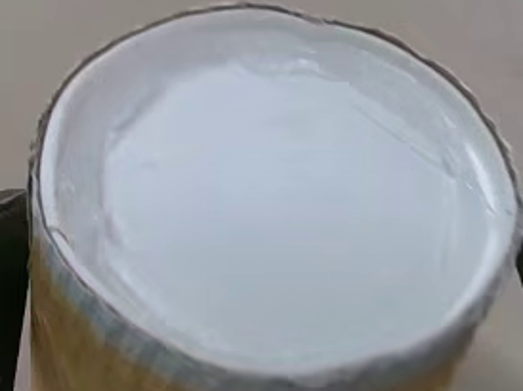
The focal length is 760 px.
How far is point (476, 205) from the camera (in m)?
0.083
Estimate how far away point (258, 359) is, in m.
0.069
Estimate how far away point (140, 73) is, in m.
0.092
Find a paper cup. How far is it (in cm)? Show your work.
Position in the image: (279, 206)
Edges: (31, 200), (469, 333)
Span in pixels = √((469 − 31)² + (333 − 200)²) = 458 px
Physical span ≈ 4.7 cm
Distance = focal length × physical span / span in pixels = 760 × 4.7 / 458 = 7.8 cm
